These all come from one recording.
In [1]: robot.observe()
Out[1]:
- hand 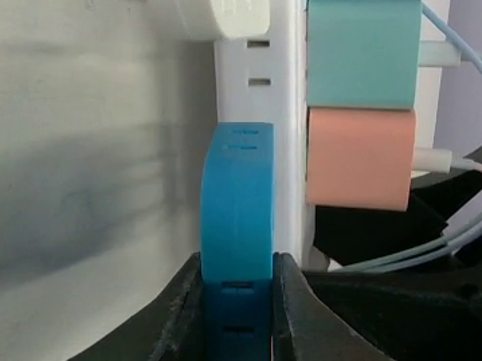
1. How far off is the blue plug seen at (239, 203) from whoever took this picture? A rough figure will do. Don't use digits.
One hundred twenty-two millimetres
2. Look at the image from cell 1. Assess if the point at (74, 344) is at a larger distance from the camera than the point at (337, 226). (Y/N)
N
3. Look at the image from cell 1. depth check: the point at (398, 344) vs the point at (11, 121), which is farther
The point at (398, 344)
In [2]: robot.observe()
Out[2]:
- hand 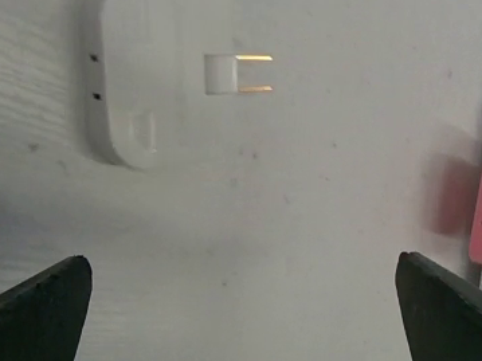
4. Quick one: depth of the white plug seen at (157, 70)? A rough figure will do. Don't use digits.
One hundred eighty-two millimetres
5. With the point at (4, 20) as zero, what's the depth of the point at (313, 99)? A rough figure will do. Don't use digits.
Eighty-eight millimetres
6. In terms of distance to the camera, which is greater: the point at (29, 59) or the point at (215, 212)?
The point at (215, 212)
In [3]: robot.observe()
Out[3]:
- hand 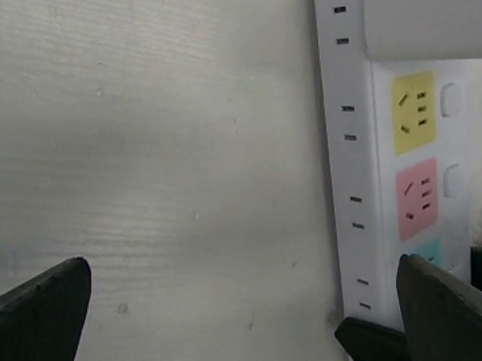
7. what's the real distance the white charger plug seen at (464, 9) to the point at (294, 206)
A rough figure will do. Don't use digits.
One hundred fifteen millimetres
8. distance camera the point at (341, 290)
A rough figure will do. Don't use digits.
Two hundred seventy-four millimetres
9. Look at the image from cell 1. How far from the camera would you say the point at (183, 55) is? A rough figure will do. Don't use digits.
Two hundred five millimetres
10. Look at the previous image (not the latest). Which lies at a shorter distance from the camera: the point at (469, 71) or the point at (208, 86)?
The point at (208, 86)
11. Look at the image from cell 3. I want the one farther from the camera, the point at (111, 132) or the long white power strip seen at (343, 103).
The long white power strip seen at (343, 103)
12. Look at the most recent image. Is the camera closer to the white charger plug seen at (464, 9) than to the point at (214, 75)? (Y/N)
Y
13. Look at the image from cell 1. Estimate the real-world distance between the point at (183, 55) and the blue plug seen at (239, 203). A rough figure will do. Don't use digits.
One hundred two millimetres
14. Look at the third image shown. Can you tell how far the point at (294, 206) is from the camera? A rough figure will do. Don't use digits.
Two hundred forty-nine millimetres
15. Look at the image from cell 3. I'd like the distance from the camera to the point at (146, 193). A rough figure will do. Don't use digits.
Two hundred ten millimetres
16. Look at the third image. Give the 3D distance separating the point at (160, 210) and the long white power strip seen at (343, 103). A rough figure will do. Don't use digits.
Ninety-one millimetres
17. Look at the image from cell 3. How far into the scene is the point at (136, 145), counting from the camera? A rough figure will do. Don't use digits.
Two hundred five millimetres
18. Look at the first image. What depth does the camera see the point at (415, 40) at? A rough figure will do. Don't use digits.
One hundred eighty-seven millimetres
